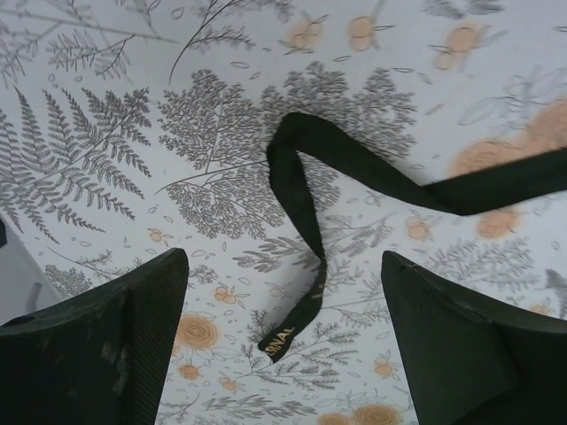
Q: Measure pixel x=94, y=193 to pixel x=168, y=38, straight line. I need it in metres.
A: 0.12
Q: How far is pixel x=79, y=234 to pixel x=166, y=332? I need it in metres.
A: 0.17
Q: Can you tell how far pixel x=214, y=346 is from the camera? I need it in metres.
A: 0.29
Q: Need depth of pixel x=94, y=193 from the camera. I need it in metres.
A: 0.24
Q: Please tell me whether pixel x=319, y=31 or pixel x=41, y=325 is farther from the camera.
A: pixel x=319, y=31
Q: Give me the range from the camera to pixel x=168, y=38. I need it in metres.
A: 0.18
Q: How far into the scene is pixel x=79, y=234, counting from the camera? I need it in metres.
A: 0.25
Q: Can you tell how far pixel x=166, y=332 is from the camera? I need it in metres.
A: 0.13
